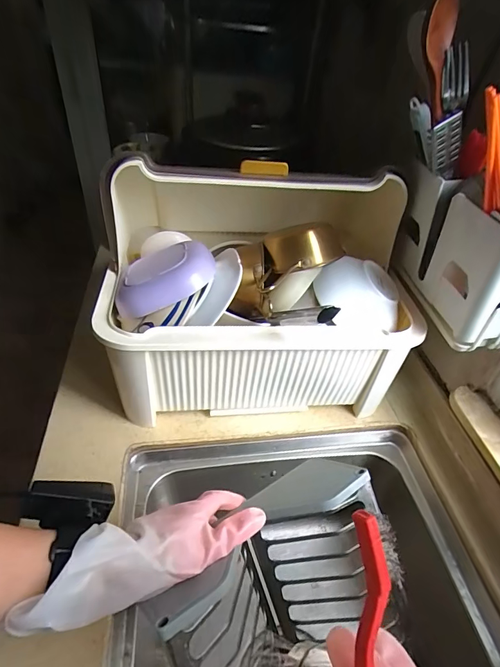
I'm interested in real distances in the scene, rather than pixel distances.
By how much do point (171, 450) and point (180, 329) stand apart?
0.20 metres

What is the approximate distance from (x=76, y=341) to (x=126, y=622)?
15.30 inches

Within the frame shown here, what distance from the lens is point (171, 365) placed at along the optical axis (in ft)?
1.53

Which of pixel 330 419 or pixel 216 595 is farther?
pixel 330 419

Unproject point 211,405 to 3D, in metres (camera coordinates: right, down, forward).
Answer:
(-0.057, 0.105, 0.557)

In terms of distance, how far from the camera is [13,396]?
177.5 cm

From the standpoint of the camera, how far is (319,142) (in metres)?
1.00

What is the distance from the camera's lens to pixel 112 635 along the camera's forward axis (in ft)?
1.26

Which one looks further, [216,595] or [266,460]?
[266,460]

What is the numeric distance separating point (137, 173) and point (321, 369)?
13.30 inches

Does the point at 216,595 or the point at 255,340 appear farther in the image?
the point at 255,340

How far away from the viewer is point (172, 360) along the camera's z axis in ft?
1.50

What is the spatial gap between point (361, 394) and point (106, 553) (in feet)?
1.30

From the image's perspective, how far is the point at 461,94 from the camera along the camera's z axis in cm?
39.4

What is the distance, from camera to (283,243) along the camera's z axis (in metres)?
0.53

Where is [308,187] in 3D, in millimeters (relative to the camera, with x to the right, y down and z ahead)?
(72, -180, 471)

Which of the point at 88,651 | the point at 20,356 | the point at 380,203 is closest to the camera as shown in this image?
the point at 88,651

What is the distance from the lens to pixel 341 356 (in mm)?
489

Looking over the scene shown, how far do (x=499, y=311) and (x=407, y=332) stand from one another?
0.336ft

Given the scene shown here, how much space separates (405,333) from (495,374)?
148mm

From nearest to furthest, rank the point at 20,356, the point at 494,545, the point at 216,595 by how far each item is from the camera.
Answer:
the point at 216,595 → the point at 494,545 → the point at 20,356

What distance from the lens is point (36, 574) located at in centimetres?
27.4

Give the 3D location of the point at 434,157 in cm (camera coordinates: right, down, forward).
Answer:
(20.8, -19.8, 43.0)
